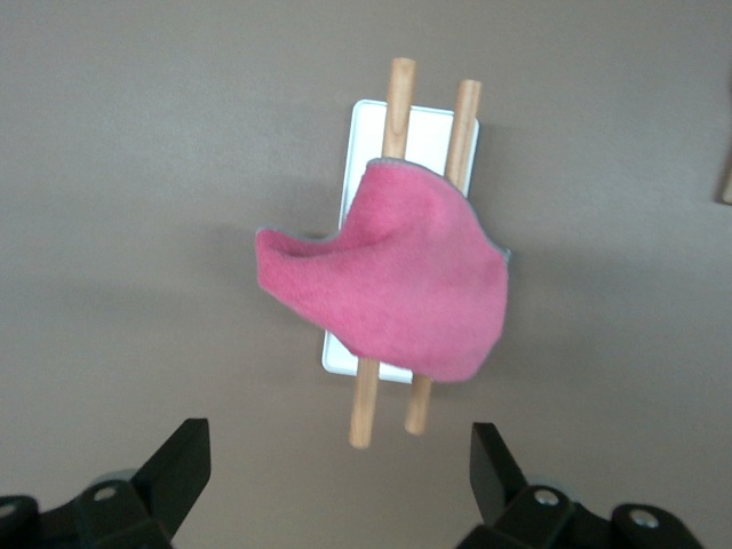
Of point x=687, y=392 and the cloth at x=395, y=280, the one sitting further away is point x=687, y=392.
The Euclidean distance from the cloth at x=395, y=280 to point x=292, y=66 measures 23.0 centimeters.
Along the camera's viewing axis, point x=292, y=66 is 37.4 centimeters out.
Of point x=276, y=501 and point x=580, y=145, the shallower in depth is point x=580, y=145.
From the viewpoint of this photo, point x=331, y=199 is 39.4 centimeters away.
